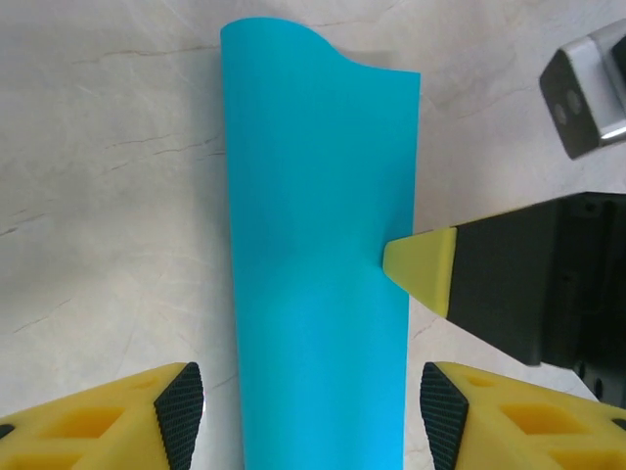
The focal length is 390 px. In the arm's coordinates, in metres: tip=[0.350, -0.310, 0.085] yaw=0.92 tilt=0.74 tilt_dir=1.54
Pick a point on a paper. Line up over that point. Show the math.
Paper: at (318, 294)
Going straight down, the gripper lands at: (209, 324)
Gap right in the image ~ 0.040 m
Gap up in the image ~ 0.008 m
Image right, in the arm's axes = (cos(yaw), sin(yaw)) = (cos(0.92), sin(0.92)) = (0.606, 0.796)
Image up, in the arm's axes = (-sin(yaw), cos(yaw)) = (-0.796, 0.606)
Move = gap right * image right + gap up * image up = 0.040 * (0.606, 0.796) + 0.008 * (-0.796, 0.606) = (0.018, 0.037) m
Target = tip + move = (0.350, -0.310) + (0.018, 0.037) = (0.368, -0.273) m
Length of the move = sqrt(0.018**2 + 0.037**2) = 0.041 m
Lined up before the move (within 0.02 m)? 0.041 >= 0.02, so no
